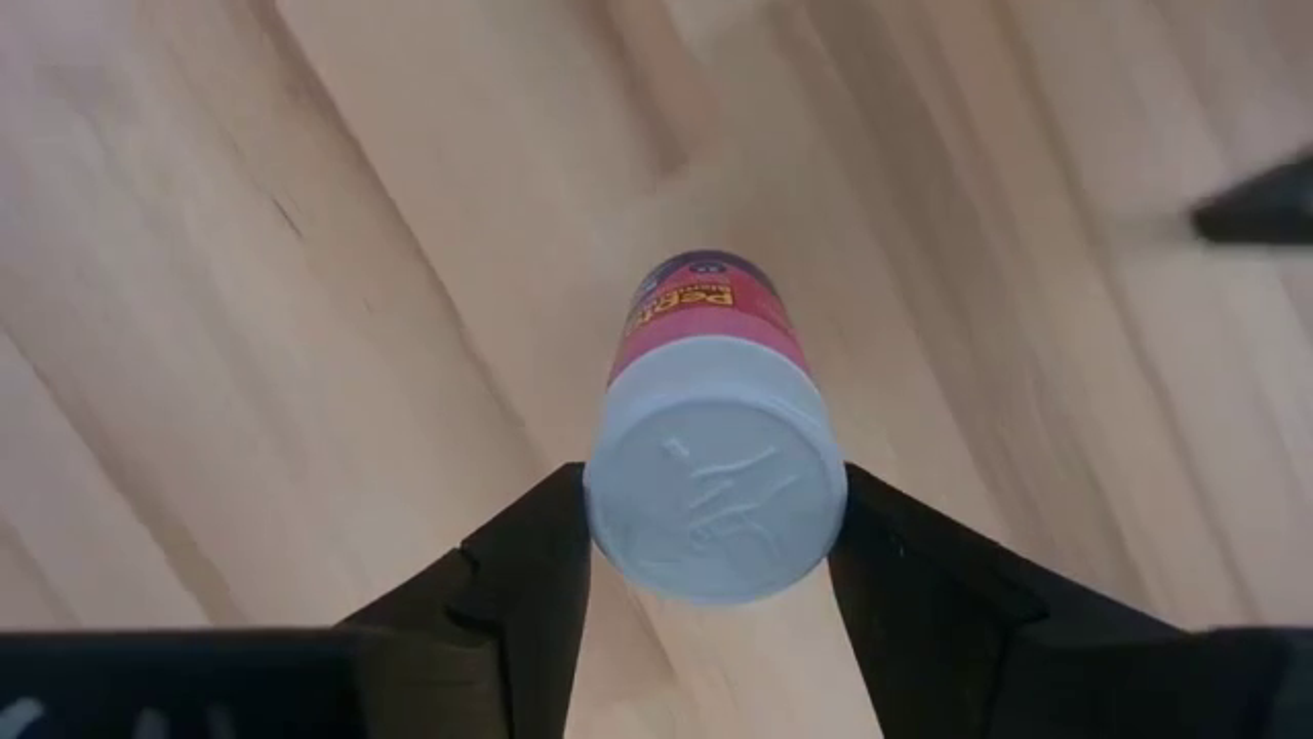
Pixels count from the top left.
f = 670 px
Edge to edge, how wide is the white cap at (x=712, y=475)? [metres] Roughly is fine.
0.03 m.

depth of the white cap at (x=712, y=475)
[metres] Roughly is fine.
0.09 m.

